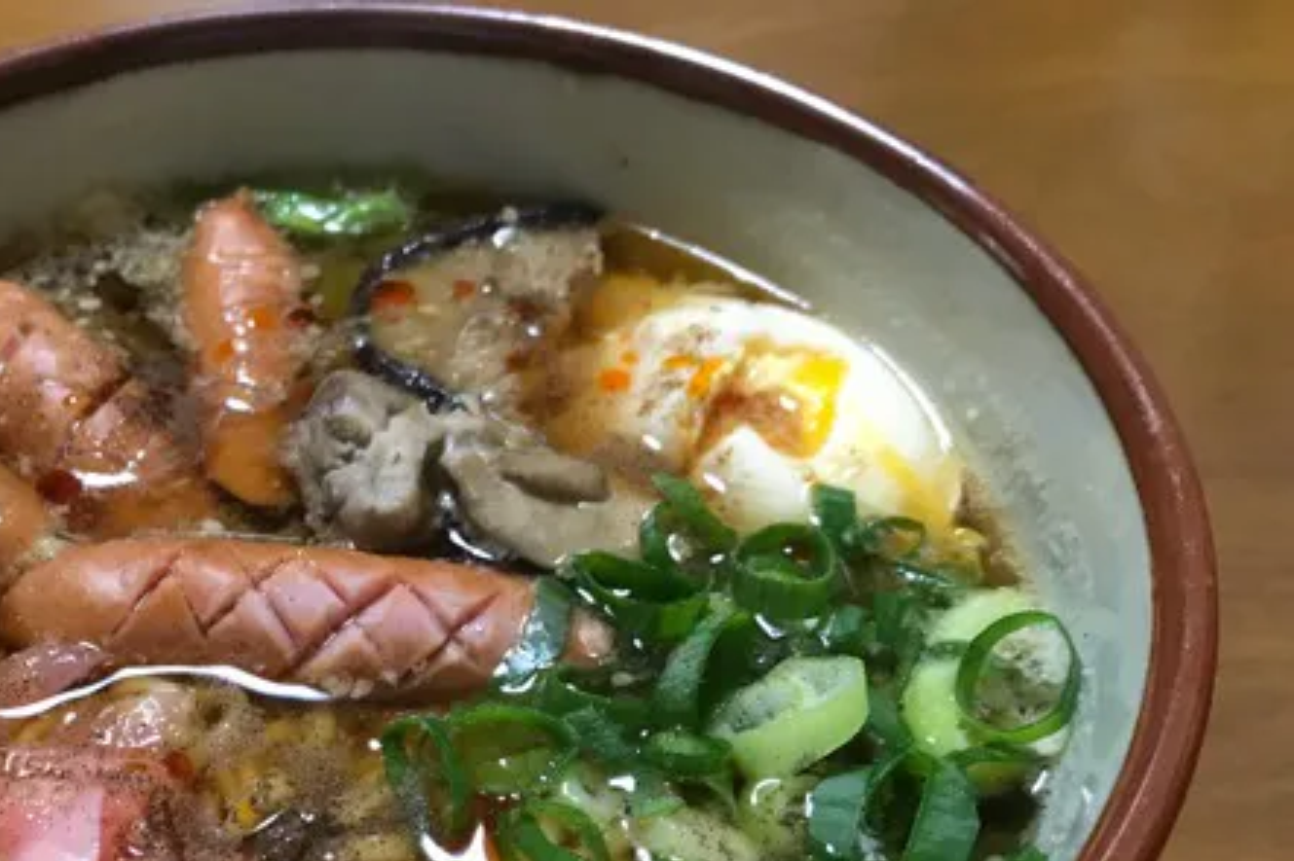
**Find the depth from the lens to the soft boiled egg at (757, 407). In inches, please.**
Close to 13.4 inches.

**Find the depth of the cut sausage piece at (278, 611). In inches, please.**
Close to 12.6 inches.

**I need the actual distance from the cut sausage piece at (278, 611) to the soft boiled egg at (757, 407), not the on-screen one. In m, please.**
The distance is about 0.068 meters.

